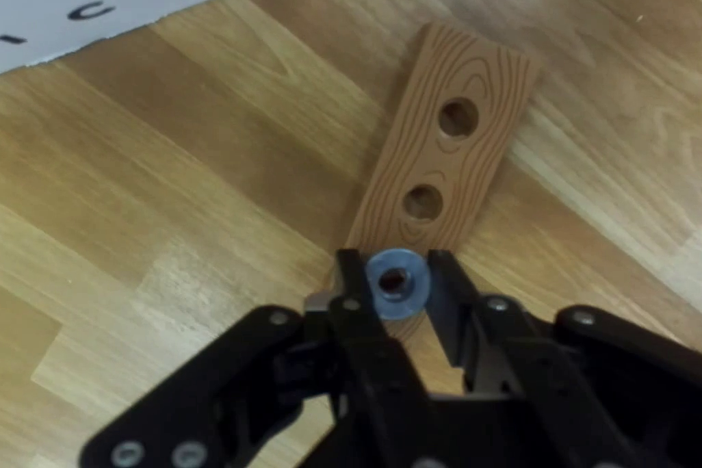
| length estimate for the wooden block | 2.9 inches |
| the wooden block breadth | 1.6 inches |
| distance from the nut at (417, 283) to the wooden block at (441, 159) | 1.7 inches |
